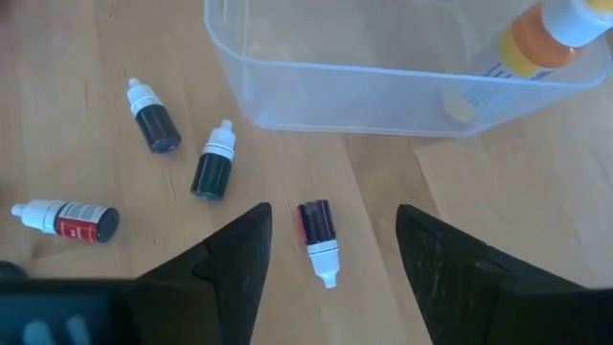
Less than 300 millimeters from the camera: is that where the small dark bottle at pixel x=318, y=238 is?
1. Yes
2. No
1.
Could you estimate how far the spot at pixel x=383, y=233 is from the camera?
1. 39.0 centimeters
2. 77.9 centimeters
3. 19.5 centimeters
3.
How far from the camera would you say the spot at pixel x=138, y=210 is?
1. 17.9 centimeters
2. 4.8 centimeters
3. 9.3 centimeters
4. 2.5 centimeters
1.
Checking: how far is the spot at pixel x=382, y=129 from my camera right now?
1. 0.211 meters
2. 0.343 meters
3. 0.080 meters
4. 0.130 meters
1.
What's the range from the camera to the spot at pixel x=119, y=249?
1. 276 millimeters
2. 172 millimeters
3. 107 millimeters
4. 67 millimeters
2.
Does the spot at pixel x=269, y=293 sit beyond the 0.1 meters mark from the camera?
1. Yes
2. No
1.
